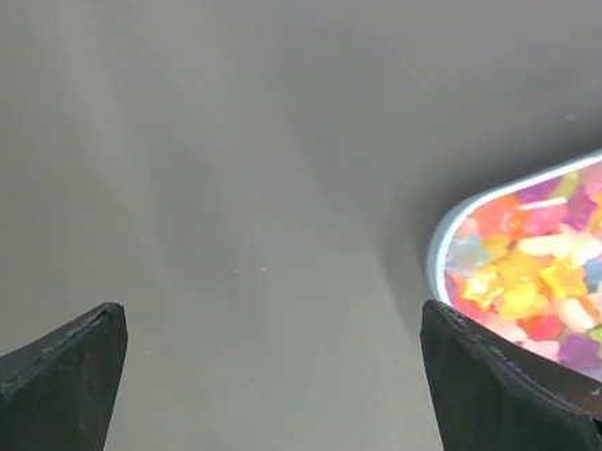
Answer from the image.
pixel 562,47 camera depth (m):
0.284
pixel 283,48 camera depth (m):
0.292
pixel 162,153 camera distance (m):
0.297
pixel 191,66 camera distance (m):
0.295
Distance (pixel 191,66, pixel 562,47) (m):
0.193
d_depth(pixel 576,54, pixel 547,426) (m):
0.203
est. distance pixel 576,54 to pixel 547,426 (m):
0.256
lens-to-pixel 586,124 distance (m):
0.284
